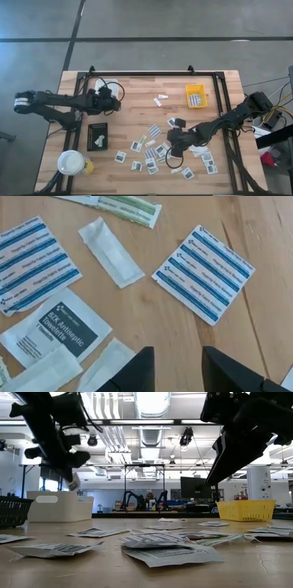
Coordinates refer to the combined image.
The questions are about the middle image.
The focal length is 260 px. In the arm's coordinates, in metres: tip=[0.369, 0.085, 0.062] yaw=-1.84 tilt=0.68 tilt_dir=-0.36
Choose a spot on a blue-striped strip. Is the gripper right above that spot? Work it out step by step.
Blue-striped strip: pixel (203, 274)
Spot straight below the gripper: (167, 376)
Offset right in the picture ≈ 0.028 m
Offset up in the picture ≈ 0.078 m
Picture right, in the arm's axes = (cos(yaw), sin(yaw)) = (cos(-1.84), sin(-1.84)) = (-0.266, -0.964)
Picture up, in the arm's axes = (-sin(yaw), cos(yaw)) = (0.964, -0.266)
Move = offset right · picture right + offset up · picture up = 0.028 · (-0.266, -0.964) + 0.078 · (0.964, -0.266) = (0.068, -0.048) m
Goal = tip + move = (0.369, 0.085) + (0.068, -0.048) = (0.437, 0.037) m
Distance to move = √(0.068² + (-0.048)²) = 0.083 m
Lined up (within 0.02 m)? 0.083 ≥ 0.02, so no
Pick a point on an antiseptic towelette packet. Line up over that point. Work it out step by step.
Antiseptic towelette packet: pixel (57, 329)
Spot straight below the gripper: (167, 376)
Offset right in the picture ≈ -0.075 m
Offset up in the picture ≈ 0.029 m
Picture right, in the arm's axes = (cos(yaw), sin(yaw)) = (cos(-1.84), sin(-1.84)) = (-0.266, -0.964)
Picture up, in the arm's axes = (-sin(yaw), cos(yaw)) = (0.964, -0.266)
Move = offset right · picture right + offset up · picture up = -0.075 · (-0.266, -0.964) + 0.029 · (0.964, -0.266) = (0.048, 0.065) m
Goal = tip + move = (0.369, 0.085) + (0.048, 0.065) = (0.417, 0.150) m
Distance to move = √(0.048² + 0.065²) = 0.081 m
Already lined up (within 0.02 m)? 0.081 ≥ 0.02, so no
